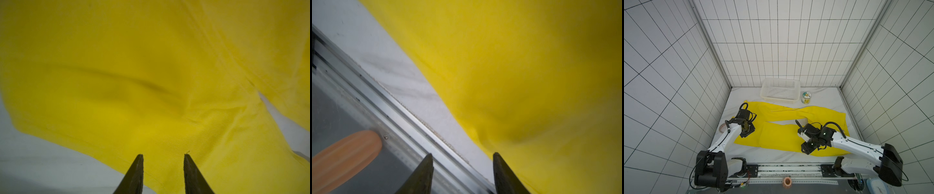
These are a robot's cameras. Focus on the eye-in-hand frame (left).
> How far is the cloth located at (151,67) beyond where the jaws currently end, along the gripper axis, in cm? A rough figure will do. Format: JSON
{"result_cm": 6}
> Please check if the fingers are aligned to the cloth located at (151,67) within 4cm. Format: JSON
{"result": false}
